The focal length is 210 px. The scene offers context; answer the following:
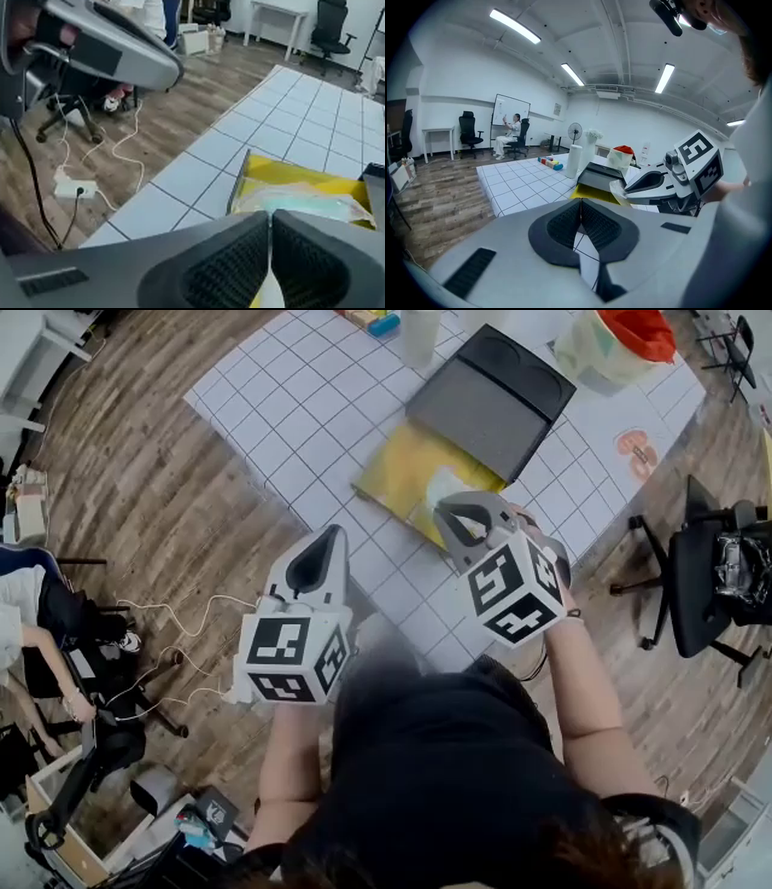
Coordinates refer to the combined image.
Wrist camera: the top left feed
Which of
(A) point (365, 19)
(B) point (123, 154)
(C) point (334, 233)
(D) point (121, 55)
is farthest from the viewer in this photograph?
(A) point (365, 19)

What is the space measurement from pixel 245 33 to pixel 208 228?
3529 mm

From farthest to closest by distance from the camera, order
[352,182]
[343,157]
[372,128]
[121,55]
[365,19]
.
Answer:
1. [365,19]
2. [372,128]
3. [343,157]
4. [352,182]
5. [121,55]

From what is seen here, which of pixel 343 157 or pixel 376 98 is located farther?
pixel 376 98

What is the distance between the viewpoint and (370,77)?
1747mm

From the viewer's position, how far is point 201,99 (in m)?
1.841

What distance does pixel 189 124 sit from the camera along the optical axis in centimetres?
160.3

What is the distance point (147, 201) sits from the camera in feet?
0.888

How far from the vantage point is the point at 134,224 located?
9.83 inches

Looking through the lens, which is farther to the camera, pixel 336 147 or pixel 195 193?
pixel 336 147

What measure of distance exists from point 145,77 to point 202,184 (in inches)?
6.78

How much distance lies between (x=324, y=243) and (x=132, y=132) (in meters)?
1.557

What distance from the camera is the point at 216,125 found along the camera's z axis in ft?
1.207

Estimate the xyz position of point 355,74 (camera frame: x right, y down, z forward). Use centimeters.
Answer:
(243.2, -116.4, 234.8)

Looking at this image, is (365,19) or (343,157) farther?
(365,19)

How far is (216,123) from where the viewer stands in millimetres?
373

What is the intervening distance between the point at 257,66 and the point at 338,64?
4.652 feet

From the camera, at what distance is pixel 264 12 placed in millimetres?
2745

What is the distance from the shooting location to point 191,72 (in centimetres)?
223.1

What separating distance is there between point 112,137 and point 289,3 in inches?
119.38

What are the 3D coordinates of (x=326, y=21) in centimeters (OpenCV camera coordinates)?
(179.5, -188.2, 212.6)

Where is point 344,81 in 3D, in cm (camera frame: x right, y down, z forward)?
(202.1, -94.6, 218.9)

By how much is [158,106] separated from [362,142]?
5.268 ft
